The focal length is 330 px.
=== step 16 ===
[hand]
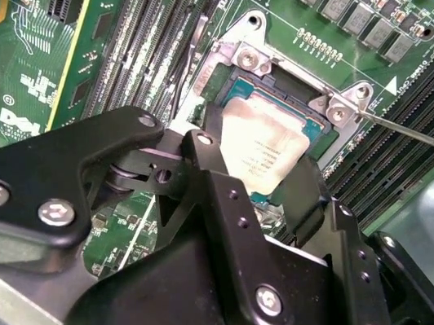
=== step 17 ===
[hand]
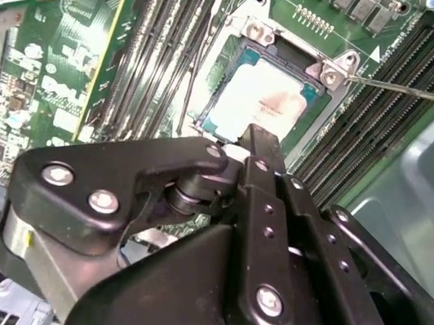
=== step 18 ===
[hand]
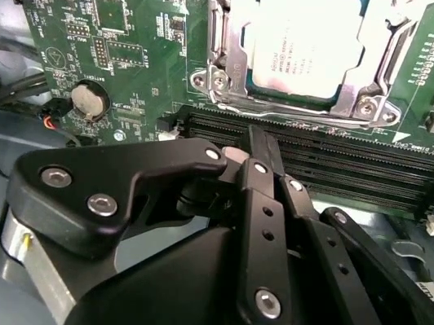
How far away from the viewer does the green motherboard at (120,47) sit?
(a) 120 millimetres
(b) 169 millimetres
b
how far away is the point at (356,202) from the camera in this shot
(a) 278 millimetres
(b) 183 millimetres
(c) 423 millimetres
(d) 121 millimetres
b
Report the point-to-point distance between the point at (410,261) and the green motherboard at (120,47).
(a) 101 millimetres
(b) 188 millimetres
b
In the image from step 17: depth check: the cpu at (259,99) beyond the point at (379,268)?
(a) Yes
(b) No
a
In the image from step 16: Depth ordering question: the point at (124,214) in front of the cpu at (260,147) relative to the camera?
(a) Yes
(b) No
b
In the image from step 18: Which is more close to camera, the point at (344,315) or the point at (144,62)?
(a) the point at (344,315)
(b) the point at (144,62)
a
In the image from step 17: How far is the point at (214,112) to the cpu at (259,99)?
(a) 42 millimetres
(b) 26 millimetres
b
